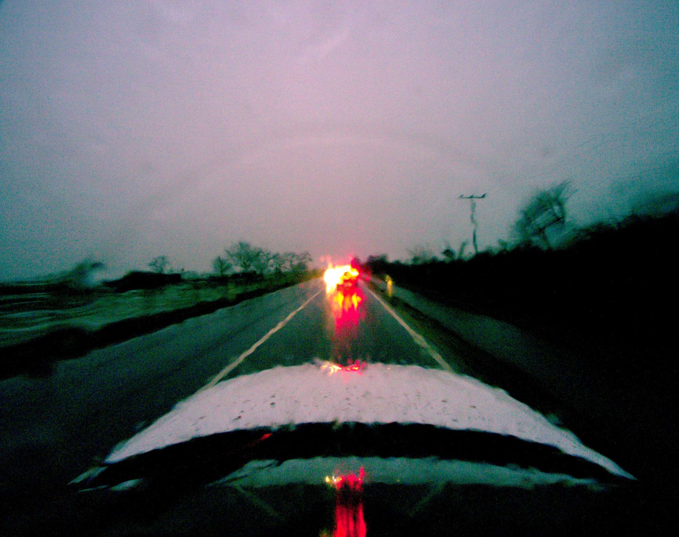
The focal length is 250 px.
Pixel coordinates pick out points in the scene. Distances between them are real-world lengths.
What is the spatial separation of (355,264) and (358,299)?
2789 millimetres

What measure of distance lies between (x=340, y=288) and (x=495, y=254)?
104 ft

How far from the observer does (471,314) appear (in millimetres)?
8695

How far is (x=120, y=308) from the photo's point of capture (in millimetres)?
18912

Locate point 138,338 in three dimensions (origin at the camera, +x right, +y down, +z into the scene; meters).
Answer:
(-5.16, 1.78, 6.38)

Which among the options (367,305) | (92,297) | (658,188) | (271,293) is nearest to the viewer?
(658,188)

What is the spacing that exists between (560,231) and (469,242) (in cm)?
877

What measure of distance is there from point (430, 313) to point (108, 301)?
30.2m

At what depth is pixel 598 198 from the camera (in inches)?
256

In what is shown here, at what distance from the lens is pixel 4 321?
15.3 m

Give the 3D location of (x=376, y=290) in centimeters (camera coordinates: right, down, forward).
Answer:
(213, 156, 1693)

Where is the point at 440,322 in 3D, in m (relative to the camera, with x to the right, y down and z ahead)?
(2.85, 1.63, 7.49)

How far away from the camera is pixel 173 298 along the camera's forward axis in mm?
24730

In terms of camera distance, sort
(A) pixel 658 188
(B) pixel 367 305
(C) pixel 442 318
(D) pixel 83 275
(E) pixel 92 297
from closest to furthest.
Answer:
(A) pixel 658 188, (C) pixel 442 318, (B) pixel 367 305, (E) pixel 92 297, (D) pixel 83 275

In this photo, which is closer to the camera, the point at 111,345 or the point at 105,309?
the point at 111,345

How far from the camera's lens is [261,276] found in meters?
28.1

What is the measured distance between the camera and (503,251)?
47626mm

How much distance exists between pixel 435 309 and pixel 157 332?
9067 millimetres

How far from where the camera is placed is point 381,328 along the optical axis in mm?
6425

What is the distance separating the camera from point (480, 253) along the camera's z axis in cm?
4368

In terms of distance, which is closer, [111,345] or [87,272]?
[111,345]

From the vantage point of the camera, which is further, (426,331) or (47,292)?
(47,292)

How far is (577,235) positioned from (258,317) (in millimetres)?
10315
